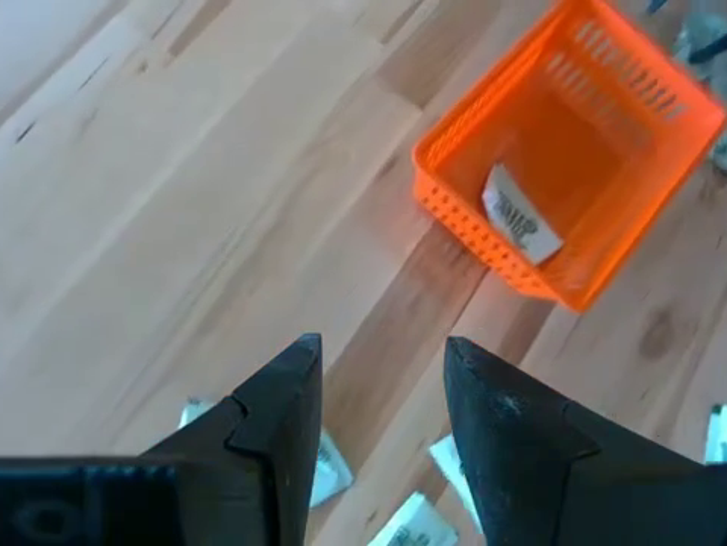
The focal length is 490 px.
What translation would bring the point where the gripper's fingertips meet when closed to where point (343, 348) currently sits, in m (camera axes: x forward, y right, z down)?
(0.160, -0.018, 0.021)

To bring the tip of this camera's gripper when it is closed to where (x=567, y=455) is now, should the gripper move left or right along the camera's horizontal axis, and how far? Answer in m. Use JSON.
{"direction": "right", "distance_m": 0.019}

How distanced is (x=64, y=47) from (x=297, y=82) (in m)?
0.134

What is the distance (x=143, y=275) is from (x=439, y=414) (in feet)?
0.586

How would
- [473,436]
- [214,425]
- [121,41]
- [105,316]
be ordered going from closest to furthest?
[214,425]
[473,436]
[105,316]
[121,41]

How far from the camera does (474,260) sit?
0.293 m

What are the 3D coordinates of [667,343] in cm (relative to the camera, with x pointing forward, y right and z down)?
(30.5, 18.6, 4.3)

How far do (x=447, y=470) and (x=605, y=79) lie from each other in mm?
247

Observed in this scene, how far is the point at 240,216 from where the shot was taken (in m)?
0.274

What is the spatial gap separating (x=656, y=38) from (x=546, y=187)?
14.9cm

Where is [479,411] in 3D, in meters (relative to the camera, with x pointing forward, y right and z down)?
(0.085, 0.020, 0.024)

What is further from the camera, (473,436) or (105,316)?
(105,316)

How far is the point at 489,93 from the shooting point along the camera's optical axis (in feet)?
0.887

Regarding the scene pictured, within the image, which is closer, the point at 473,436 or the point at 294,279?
the point at 473,436

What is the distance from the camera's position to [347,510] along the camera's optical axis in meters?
0.254

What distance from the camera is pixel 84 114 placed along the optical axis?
26.9 centimetres

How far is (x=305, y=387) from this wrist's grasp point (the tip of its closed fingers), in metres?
0.033

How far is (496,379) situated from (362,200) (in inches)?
8.46

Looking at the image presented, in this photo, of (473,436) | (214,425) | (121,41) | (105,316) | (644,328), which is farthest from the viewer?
(644,328)

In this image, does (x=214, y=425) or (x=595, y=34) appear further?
(x=595, y=34)

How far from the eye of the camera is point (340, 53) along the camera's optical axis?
30.4 cm

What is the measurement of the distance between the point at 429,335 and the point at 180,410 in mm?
140

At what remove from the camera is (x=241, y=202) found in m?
0.276

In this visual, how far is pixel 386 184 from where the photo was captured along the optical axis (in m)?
0.293

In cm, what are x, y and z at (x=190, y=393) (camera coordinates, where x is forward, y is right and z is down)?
(25.1, -9.1, 6.3)

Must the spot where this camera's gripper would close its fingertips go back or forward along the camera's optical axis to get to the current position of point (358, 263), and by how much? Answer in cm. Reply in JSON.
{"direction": "forward", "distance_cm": 17.1}

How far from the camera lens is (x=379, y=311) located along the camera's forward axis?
27.8 cm
